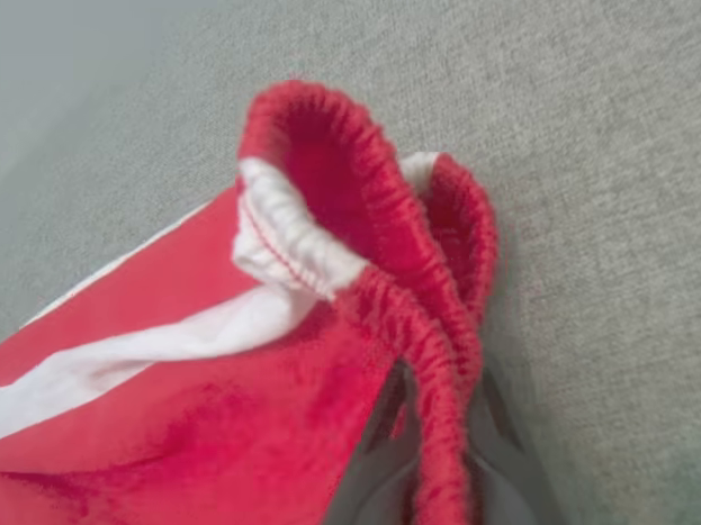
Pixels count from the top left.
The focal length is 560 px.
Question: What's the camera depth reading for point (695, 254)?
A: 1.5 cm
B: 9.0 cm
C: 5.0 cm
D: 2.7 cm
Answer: B: 9.0 cm

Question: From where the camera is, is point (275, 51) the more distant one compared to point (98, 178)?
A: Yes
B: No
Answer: B: No

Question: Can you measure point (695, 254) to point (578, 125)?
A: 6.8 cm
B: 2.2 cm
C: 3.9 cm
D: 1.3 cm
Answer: C: 3.9 cm

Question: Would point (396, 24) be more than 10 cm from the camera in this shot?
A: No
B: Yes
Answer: B: Yes

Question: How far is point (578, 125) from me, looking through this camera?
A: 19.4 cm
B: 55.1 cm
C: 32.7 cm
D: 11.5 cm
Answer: D: 11.5 cm

